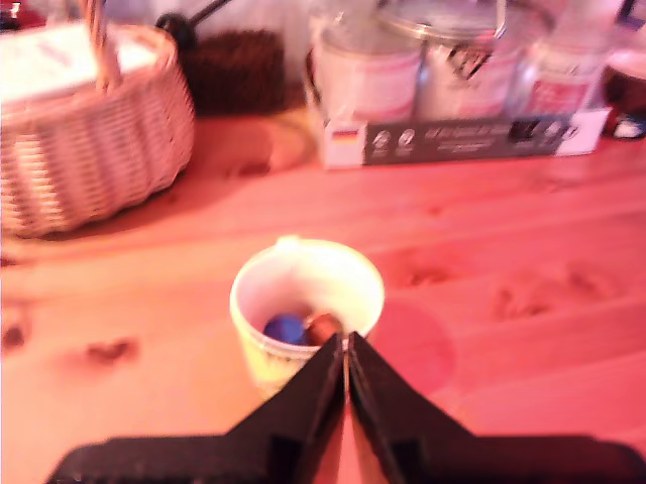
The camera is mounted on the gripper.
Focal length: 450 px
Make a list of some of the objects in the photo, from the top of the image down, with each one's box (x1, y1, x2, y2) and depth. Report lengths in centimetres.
wicker basket: [1, 0, 194, 237], 35.1 cm
glass jar: [525, 1, 611, 114], 44.8 cm
brown brush: [180, 30, 286, 115], 53.7 cm
cardboard tray: [304, 73, 611, 169], 46.6 cm
white paper cup: [230, 237, 385, 399], 28.6 cm
blue ball: [263, 314, 308, 345], 26.5 cm
brown ball: [306, 314, 342, 346], 28.4 cm

